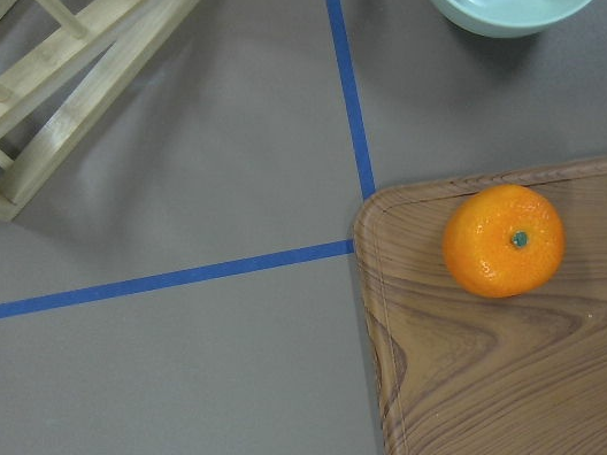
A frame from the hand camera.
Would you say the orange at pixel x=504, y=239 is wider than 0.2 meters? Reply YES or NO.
NO
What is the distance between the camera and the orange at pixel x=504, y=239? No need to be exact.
32 centimeters
